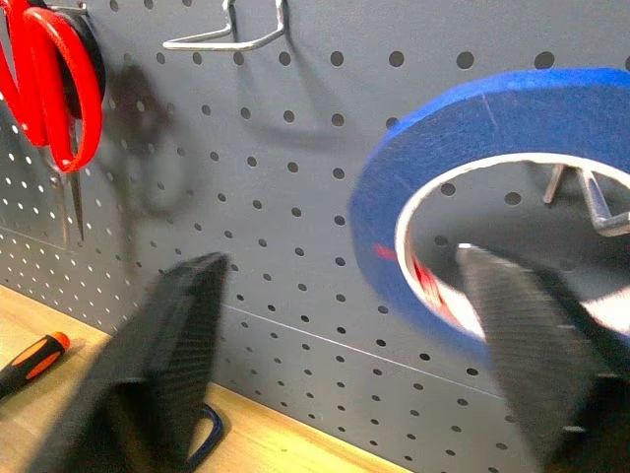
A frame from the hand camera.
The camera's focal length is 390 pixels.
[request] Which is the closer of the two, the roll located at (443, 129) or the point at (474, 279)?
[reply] the point at (474, 279)
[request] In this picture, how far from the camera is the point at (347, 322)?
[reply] about 231mm
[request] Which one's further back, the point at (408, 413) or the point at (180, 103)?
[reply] the point at (408, 413)
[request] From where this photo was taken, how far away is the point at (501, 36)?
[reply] about 131mm
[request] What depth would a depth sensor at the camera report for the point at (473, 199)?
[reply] about 161mm
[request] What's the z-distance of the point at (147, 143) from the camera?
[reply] about 235mm
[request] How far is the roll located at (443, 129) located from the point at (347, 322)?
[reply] about 134mm
